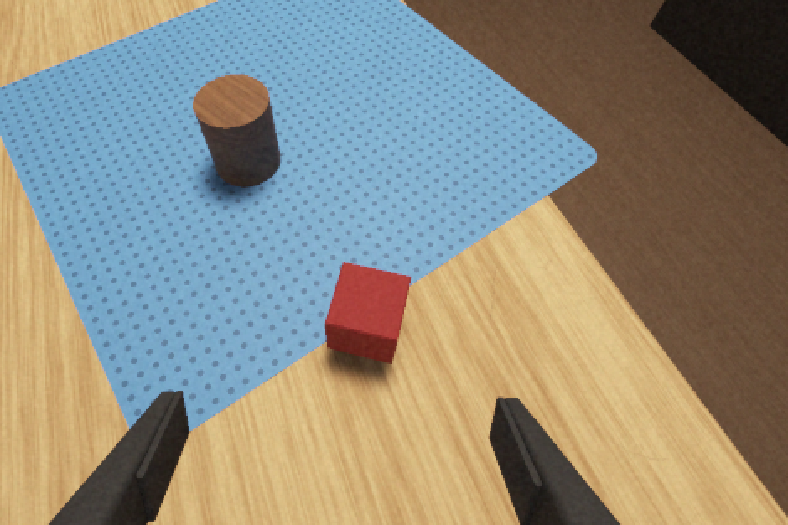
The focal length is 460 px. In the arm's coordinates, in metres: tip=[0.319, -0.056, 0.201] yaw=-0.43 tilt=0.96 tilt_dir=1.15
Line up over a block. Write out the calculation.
Block: at (366, 312)
Spot straight below the gripper: (343, 458)
Error right in the image ≈ 0.010 m
Error up in the image ≈ 0.060 m
Image right, in the arm's axes = (cos(yaw), sin(yaw)) = (cos(-0.43), sin(-0.43)) = (0.909, -0.417)
Image up, in the arm's axes = (-sin(yaw), cos(yaw)) = (0.417, 0.909)
Move = error right × image right + error up × image up = 0.010 × (0.909, -0.417) + 0.060 × (0.417, 0.909) = (0.034, 0.050) m
New position = tip + move = (0.319, -0.056) + (0.034, 0.050) = (0.353, -0.006) m
Length of the move = √(0.034² + 0.050²) = 0.060 m
Lined up to begin with (within 0.02 m)? 0.060 ≥ 0.02, so no
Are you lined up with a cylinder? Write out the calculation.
Cylinder: at (238, 129)
Spot straight below the gripper: (343, 458)
Error right in the image ≈ -0.060 m
Error up in the image ≈ 0.164 m
Image right, in the arm's axes = (cos(yaw), sin(yaw)) = (cos(-0.43), sin(-0.43)) = (0.909, -0.417)
Image up, in the arm's axes = (-sin(yaw), cos(yaw)) = (0.417, 0.909)
Move = error right × image right + error up × image up = -0.060 × (0.909, -0.417) + 0.164 × (0.417, 0.909) = (0.014, 0.174) m
New position = tip + move = (0.319, -0.056) + (0.014, 0.174) = (0.333, 0.118) m
Length of the move = √(0.014² + 0.174²) = 0.175 m
Lined up (within 0.02 m)? 0.175 ≥ 0.02, so no
